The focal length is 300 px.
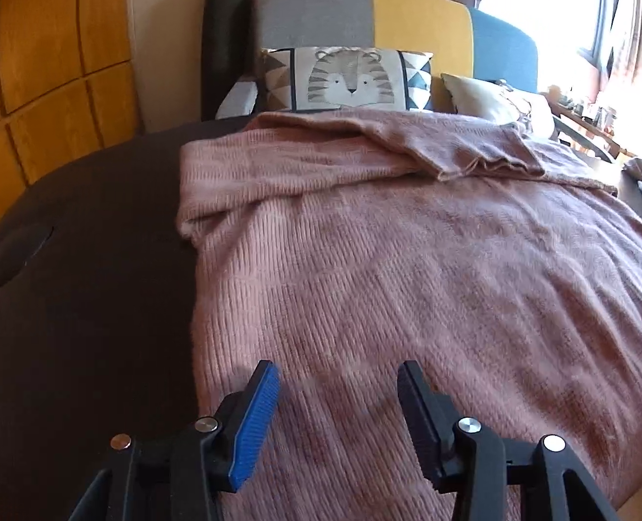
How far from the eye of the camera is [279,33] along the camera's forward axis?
747mm

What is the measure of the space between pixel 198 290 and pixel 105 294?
0.089 m

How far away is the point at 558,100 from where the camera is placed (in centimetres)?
105.7

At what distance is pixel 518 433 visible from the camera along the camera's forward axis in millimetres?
88

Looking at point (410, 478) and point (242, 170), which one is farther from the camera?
point (242, 170)

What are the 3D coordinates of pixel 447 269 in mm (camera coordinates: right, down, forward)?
(72, 4, 163)

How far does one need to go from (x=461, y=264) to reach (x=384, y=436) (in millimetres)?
111

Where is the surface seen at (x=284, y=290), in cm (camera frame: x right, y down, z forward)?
(-1.9, 1.5, 15.4)

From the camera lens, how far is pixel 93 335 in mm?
154

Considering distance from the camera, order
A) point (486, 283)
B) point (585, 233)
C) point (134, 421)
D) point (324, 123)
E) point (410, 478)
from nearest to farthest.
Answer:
point (410, 478) → point (134, 421) → point (486, 283) → point (585, 233) → point (324, 123)

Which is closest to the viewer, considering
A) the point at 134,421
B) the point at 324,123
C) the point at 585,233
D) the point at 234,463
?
the point at 234,463

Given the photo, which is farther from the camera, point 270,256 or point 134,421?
point 270,256

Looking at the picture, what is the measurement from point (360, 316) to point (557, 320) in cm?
11.4

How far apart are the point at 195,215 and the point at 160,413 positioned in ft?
0.457

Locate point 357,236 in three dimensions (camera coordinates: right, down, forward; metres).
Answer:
(0.022, -0.015, 0.186)

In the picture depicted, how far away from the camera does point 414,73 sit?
755 millimetres

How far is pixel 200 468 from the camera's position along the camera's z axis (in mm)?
56

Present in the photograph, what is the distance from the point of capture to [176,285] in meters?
0.180

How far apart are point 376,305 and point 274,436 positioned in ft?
0.255

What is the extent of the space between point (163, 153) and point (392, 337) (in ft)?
1.232

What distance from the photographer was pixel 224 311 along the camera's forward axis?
13.7cm

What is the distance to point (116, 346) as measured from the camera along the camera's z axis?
149 mm

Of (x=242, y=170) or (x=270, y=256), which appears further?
(x=242, y=170)
